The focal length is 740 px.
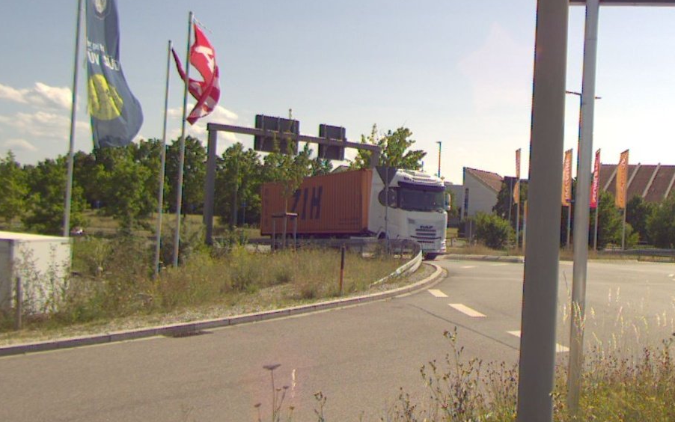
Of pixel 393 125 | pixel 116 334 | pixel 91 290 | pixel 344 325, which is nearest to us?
pixel 116 334

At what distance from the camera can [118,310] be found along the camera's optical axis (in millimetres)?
11138

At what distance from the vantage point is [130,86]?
61.5 ft

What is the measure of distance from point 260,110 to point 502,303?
35046 mm

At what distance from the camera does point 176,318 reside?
945 centimetres

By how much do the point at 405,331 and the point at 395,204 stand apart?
22.6 meters

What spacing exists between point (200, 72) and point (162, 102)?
3.28 metres

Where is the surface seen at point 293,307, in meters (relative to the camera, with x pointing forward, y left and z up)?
(11.02, 0.62, -1.37)

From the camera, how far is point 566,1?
121 inches

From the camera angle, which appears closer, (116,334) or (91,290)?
(116,334)

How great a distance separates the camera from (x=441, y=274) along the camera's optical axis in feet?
55.2

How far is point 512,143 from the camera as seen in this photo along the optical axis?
2.99 meters

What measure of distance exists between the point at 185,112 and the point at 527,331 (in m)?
14.9

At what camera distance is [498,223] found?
73.0 meters

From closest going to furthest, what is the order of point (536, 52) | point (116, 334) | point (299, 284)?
point (536, 52)
point (116, 334)
point (299, 284)

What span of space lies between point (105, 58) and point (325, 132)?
28.8m

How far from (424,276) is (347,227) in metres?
19.3

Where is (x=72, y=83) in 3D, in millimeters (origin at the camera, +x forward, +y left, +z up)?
(17652, 6003, 2803)

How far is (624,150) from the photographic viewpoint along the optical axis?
51.1m

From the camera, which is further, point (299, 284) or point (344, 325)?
point (299, 284)

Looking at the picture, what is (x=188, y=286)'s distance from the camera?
13.3 metres

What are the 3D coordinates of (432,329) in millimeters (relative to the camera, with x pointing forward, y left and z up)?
(8988, -1168, -1403)

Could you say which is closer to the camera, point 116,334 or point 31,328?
point 116,334
